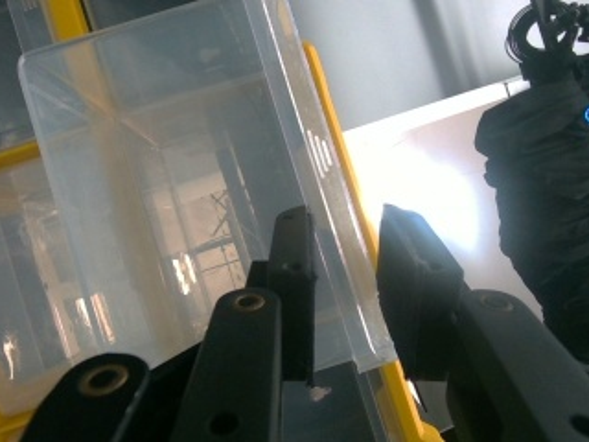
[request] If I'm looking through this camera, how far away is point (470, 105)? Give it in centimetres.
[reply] ~165.7 cm
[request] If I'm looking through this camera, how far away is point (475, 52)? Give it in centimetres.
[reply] ~164.2 cm
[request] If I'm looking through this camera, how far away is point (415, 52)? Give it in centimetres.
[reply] ~165.5 cm
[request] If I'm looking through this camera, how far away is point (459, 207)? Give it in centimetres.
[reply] ~167.6 cm
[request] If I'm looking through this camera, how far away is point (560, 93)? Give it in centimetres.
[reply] ~136.3 cm
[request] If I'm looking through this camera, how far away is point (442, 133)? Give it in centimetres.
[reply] ~167.2 cm
